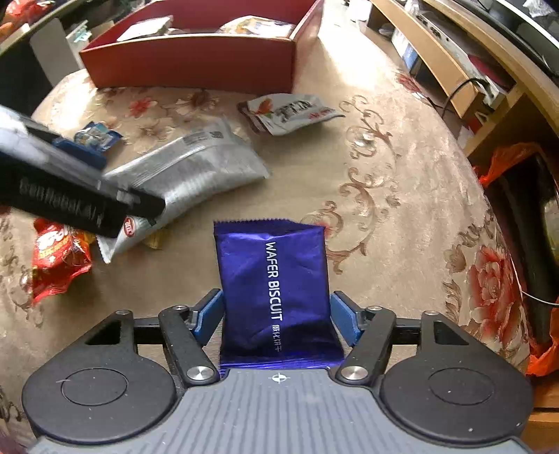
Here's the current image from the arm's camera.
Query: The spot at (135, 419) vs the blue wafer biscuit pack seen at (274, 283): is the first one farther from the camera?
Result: nope
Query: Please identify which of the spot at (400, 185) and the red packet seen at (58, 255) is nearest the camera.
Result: the red packet seen at (58, 255)
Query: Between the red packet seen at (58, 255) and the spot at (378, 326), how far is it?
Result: 8.2 in
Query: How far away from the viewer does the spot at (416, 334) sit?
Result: 3.2 in
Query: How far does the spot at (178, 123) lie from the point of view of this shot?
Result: 8.5 in
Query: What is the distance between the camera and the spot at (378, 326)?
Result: 3.1 in
